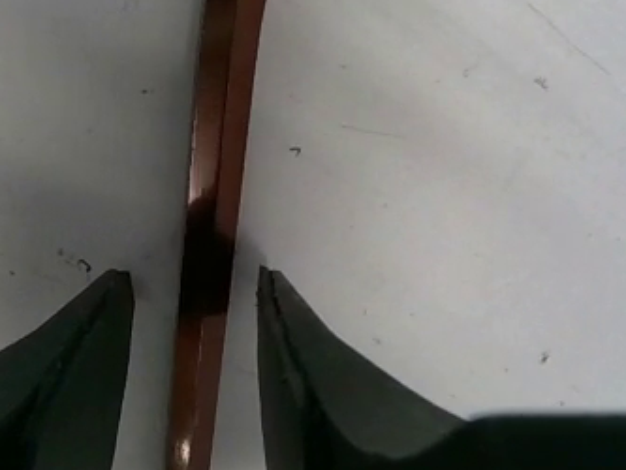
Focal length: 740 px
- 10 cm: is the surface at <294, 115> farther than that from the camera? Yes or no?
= Yes.
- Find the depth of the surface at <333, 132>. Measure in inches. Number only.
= 6
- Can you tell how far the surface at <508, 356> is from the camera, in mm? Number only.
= 180
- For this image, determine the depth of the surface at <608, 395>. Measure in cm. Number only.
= 19
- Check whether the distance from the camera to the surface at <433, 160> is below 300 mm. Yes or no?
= Yes.
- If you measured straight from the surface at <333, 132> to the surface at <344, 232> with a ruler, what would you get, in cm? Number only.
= 2
